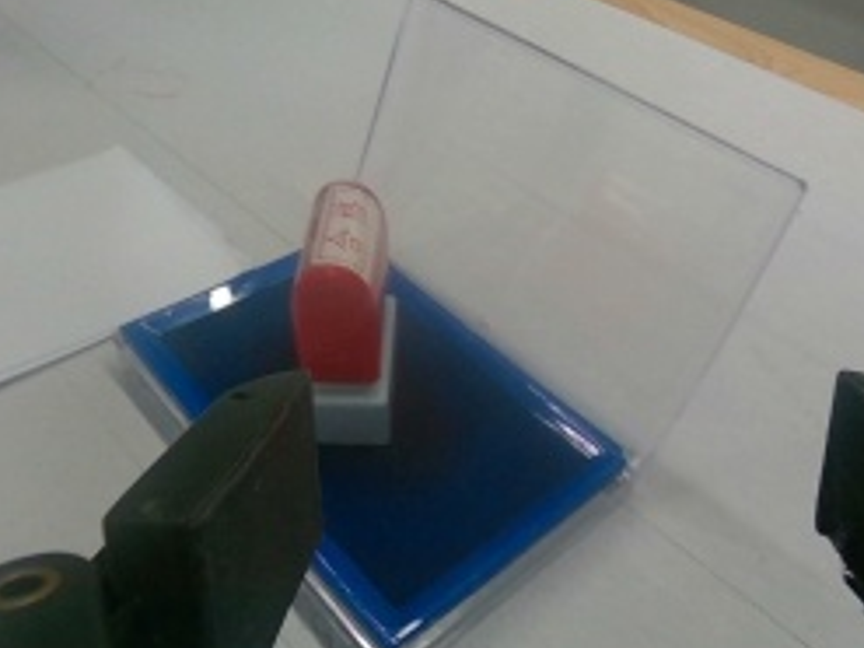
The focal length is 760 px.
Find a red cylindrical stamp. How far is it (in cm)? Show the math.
Pixel: (348, 253)
Endpoints: (333, 379), (346, 183)
Size in pixels = √((346 - 333)² + (379 - 183)²) = 196 px
True size ≈ 4.9 cm
Depth = focal length × true size / size in pixels = 760 × 4.9 / 196 = 19.0 cm
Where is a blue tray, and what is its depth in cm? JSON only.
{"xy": [445, 502], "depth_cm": 19.3}
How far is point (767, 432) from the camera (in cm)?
24.1
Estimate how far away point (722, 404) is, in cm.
24.7
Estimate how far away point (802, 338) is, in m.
0.274
